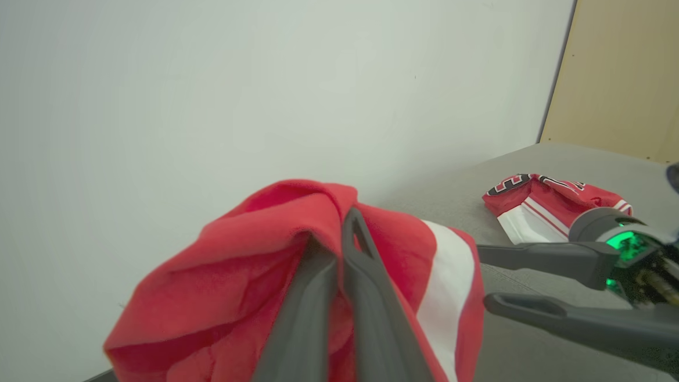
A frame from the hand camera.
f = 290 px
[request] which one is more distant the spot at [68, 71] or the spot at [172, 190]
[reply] The spot at [172, 190]
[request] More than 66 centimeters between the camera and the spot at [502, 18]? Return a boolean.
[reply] True
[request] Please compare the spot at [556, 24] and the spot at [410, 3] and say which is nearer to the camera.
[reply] The spot at [410, 3]
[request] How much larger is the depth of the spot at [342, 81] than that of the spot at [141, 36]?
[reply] 24.7 centimeters
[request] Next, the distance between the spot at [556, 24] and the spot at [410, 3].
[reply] 107.4 centimeters
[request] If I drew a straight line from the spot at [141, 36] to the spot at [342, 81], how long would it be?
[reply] 39.8 centimeters
